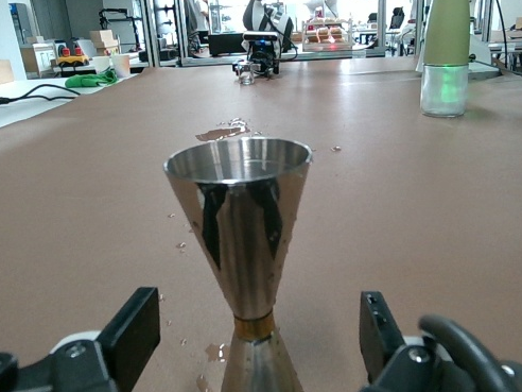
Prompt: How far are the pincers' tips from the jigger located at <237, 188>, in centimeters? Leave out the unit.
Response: 7.6

